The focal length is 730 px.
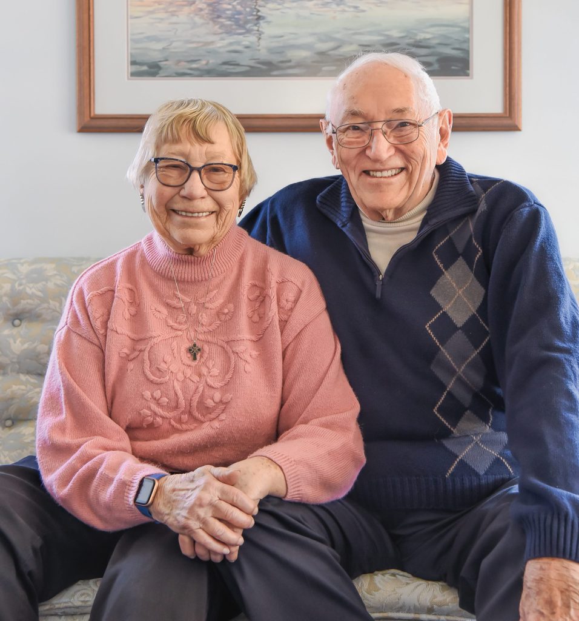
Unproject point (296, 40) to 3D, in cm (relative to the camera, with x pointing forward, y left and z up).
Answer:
(219, -2, 81)

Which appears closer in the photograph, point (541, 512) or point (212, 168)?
point (541, 512)

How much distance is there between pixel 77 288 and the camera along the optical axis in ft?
5.19

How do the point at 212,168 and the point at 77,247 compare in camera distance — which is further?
the point at 77,247

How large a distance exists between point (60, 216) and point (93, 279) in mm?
745

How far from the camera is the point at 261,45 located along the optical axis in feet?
7.18

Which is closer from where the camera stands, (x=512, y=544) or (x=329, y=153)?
(x=512, y=544)

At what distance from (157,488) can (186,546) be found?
120mm

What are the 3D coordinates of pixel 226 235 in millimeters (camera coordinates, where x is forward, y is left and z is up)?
(1613, 140, 165)

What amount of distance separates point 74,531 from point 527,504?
2.79 ft

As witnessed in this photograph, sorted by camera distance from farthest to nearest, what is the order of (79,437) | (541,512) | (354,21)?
(354,21) > (79,437) > (541,512)

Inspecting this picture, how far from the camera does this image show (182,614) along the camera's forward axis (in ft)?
3.87

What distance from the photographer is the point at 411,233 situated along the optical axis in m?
1.64

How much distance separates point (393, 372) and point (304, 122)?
0.95 meters

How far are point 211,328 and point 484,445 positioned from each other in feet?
2.03

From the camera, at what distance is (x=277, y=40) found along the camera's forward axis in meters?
2.19

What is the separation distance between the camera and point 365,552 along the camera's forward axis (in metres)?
1.43

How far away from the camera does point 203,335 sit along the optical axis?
153cm

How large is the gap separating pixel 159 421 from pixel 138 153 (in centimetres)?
58

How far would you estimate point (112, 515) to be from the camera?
1.34 metres

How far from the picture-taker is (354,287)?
5.32 feet

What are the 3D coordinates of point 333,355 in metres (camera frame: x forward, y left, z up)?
(1.56, -0.09, -0.09)

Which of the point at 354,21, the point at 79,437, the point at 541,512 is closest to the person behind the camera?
the point at 541,512
